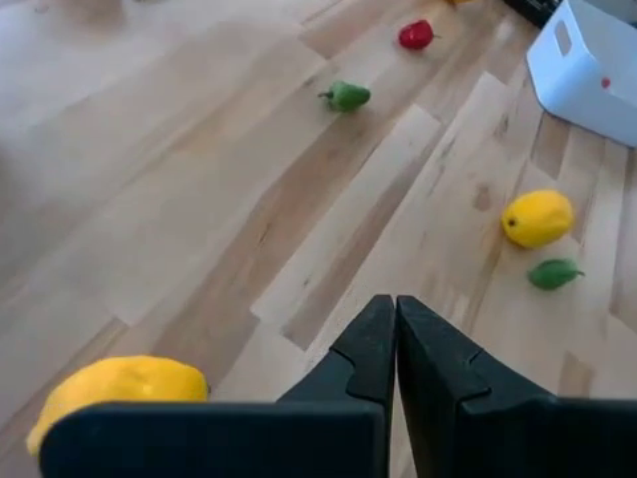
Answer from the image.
Straight-line distance, the spot at (317,329) to the spot at (413,106)?
a. 6.7 cm
b. 25.8 cm
c. 13.1 cm
d. 3.4 cm
=> b. 25.8 cm
Range to the spot at (397,434)?
a. 26.1 cm
b. 2.7 cm
c. 5.8 cm
d. 12.3 cm
=> a. 26.1 cm
Work out how much farther the spot at (413,106) lies from the camera than the spot at (150,323) does.
a. 17.4 cm
b. 63.8 cm
c. 122.0 cm
d. 33.3 cm
=> a. 17.4 cm
What is the depth value of the spot at (317,329)?
a. 18.2 cm
b. 27.9 cm
=> b. 27.9 cm
How far off is the spot at (390,57) from whoever took this picture?
a. 189.6 cm
b. 92.6 cm
c. 45.2 cm
=> c. 45.2 cm
If you measured straight from the spot at (405,210) to the spot at (397,434) with a ruler, what would you get?
a. 35.7 cm
b. 17.3 cm
=> b. 17.3 cm
